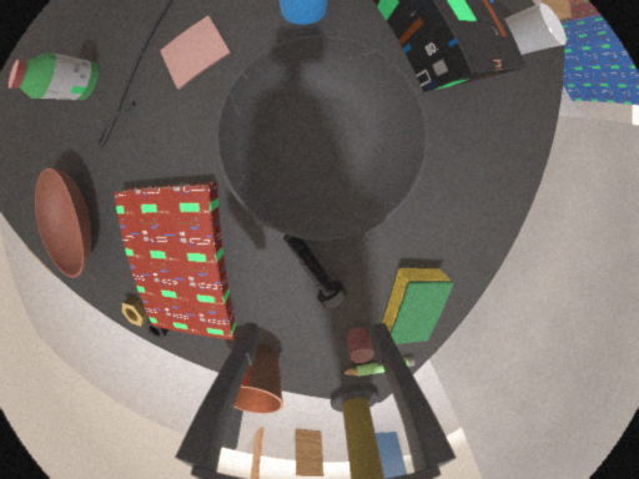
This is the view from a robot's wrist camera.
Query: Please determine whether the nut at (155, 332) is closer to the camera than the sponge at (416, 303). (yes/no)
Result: No
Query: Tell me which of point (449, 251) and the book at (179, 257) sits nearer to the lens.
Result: The book at (179, 257)
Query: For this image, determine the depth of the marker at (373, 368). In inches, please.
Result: 11.5in
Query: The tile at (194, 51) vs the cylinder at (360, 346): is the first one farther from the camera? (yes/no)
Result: No
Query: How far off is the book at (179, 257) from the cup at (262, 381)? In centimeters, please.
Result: 16.5cm
